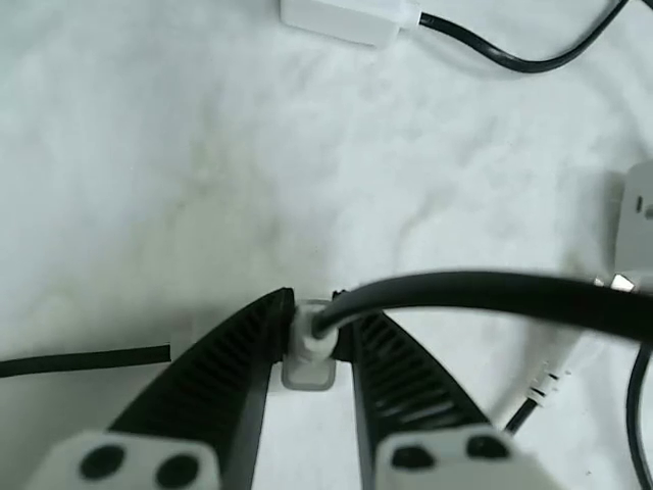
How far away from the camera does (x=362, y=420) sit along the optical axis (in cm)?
9.0

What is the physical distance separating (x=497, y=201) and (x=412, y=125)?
4.6 cm

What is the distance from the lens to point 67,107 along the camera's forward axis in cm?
17.9

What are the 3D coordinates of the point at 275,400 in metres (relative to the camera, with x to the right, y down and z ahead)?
(-0.015, 0.054, 0.156)

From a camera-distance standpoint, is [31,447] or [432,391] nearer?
[432,391]

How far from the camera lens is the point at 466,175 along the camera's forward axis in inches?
7.29

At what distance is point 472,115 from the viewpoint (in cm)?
19.3

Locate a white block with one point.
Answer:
[342, 15]

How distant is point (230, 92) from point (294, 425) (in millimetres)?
129

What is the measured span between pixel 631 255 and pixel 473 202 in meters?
0.06

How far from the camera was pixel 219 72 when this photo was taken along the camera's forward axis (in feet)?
0.63

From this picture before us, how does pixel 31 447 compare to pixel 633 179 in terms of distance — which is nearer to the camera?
pixel 31 447

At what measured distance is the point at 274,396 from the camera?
6.14 inches

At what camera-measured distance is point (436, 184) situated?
0.18m

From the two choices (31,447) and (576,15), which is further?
(576,15)

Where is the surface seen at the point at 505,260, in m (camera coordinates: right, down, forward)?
(0.070, 0.008, 0.177)

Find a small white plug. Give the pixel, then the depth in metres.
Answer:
[308,357], 0.120 metres

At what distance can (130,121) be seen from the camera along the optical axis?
18.0 cm

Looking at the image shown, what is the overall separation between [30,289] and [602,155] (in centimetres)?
22.5
